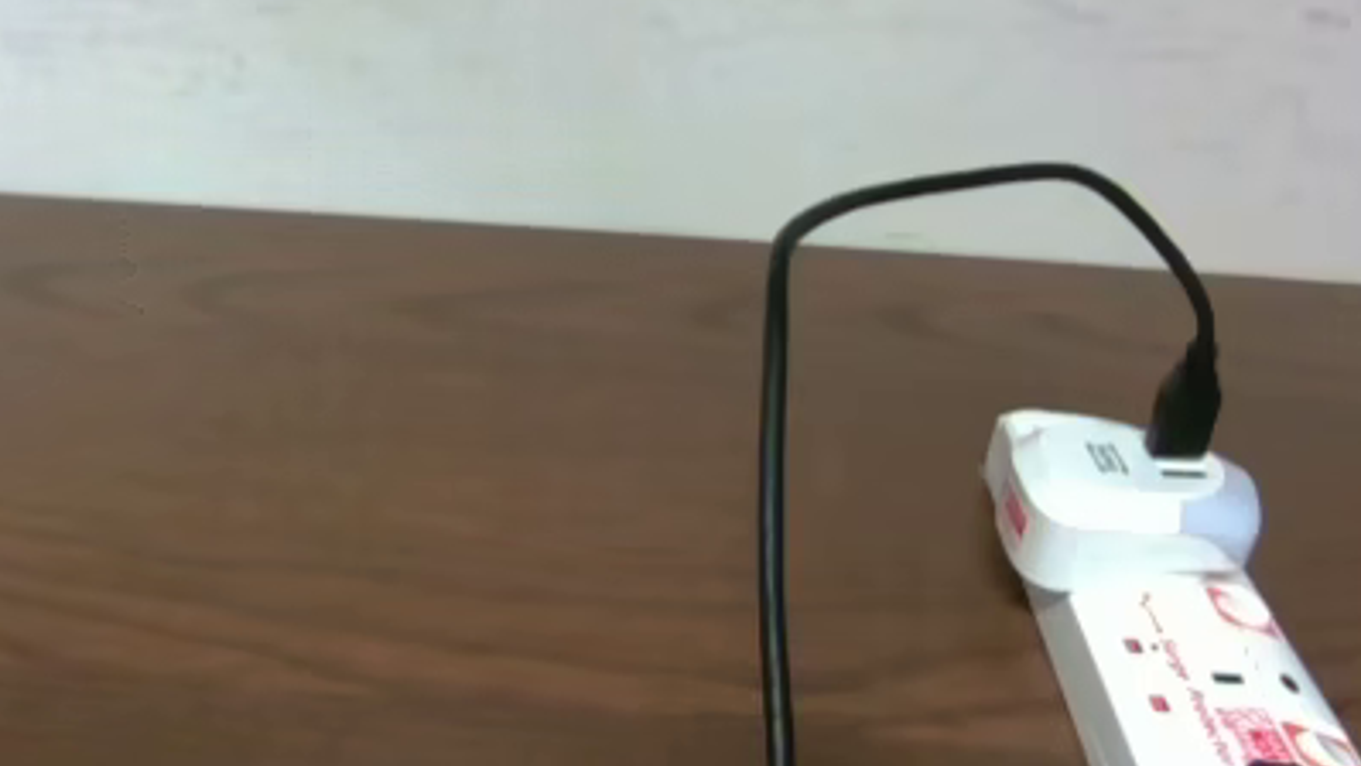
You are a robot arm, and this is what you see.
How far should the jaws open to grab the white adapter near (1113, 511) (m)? ~0.046 m
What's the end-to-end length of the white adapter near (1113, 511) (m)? ~0.072 m
